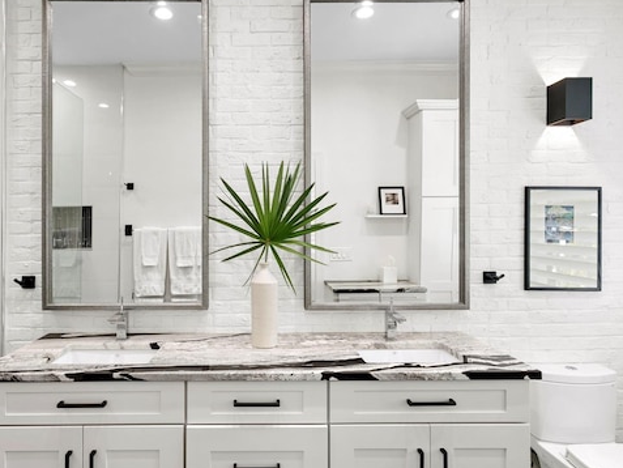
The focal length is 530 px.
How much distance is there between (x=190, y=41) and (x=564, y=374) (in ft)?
7.20

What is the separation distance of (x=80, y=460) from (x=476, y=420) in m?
1.40

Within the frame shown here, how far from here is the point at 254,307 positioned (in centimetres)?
214

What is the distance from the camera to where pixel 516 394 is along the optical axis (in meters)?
1.93

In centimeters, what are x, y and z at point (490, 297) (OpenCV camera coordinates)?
(83, 30, 253)

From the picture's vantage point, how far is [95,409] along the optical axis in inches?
70.8

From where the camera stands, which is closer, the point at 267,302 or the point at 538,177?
the point at 267,302

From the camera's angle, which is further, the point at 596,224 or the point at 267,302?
the point at 596,224

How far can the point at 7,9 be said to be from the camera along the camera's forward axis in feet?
7.52

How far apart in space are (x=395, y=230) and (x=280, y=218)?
567mm

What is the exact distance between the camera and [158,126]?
91.7 inches

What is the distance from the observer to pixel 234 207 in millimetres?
2402

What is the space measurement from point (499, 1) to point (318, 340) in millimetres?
1769

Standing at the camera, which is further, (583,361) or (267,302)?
(583,361)

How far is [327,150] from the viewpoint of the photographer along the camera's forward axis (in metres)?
2.40

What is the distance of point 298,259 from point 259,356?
57cm

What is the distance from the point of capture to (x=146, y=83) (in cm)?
231

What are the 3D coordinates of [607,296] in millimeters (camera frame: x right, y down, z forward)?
(1381, 290, 2579)

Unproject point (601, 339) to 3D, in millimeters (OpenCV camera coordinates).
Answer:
(1350, 492, 2578)

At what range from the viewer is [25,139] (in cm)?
231

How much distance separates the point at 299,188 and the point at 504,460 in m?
1.34
